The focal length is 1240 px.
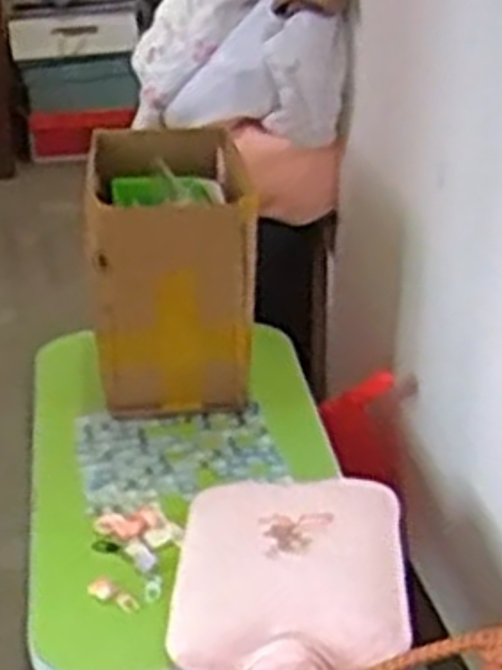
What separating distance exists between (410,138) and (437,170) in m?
0.079

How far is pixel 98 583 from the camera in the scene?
1057mm

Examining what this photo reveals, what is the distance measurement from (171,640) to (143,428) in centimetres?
32.0

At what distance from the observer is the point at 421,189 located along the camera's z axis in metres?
1.211

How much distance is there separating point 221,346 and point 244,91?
401 mm

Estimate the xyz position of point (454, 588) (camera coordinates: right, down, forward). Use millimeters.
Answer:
(202, 250, 1226)

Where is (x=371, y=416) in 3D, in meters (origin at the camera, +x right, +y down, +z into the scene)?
(0.134, 0.090, 1.378)

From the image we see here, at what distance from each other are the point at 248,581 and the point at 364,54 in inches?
24.45

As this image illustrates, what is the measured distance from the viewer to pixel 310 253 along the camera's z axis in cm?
156.7

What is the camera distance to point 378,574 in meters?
1.008

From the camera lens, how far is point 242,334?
125.3cm

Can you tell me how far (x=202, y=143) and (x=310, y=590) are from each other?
0.574m

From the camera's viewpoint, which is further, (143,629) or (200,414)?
(200,414)

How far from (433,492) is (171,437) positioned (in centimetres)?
27.1

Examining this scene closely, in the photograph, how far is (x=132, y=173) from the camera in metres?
1.343

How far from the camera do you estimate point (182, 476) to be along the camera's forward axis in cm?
119.5

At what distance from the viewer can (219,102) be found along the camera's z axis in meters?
1.542

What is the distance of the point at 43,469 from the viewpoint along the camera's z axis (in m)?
1.242

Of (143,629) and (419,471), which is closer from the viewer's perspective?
(143,629)

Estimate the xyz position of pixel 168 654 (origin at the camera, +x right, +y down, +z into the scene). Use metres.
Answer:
(-0.062, 0.244, 0.976)
